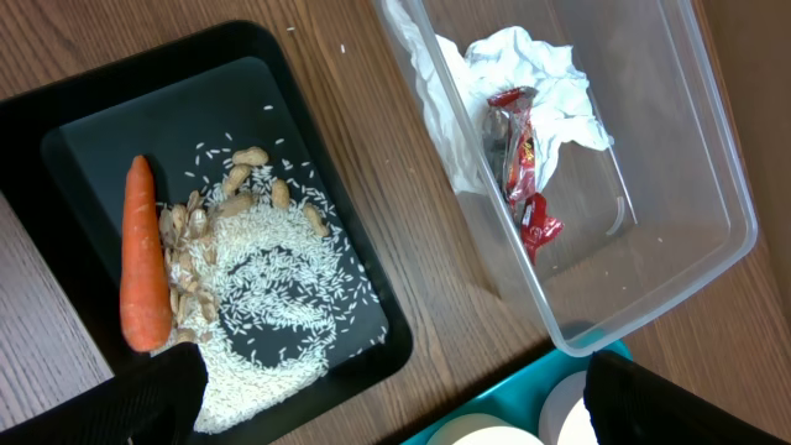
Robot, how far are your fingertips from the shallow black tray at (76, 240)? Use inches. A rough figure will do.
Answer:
~11 inches
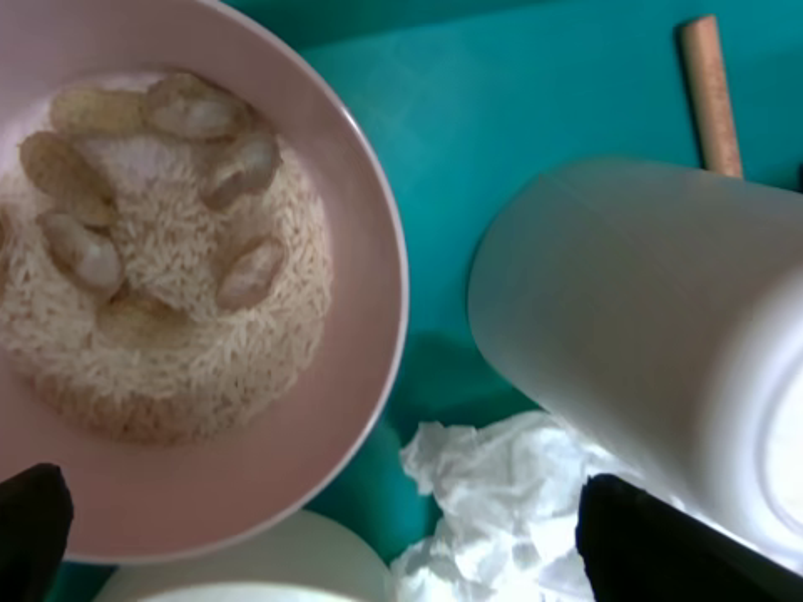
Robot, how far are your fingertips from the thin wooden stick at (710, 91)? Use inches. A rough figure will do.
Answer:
~6 inches
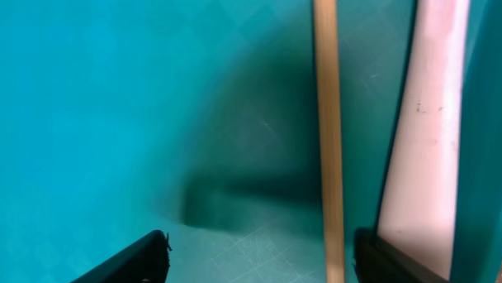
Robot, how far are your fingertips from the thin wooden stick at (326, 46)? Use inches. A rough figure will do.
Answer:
~3 inches
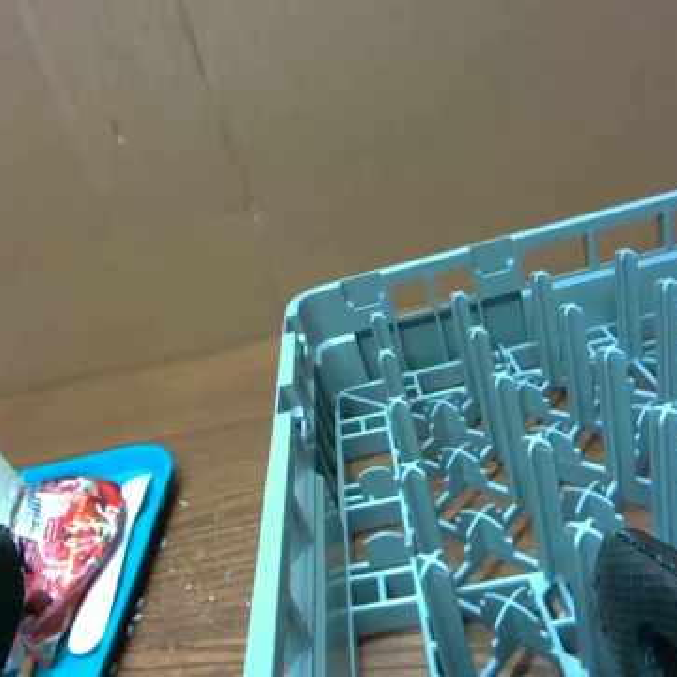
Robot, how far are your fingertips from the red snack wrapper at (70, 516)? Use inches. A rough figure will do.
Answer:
~14 inches
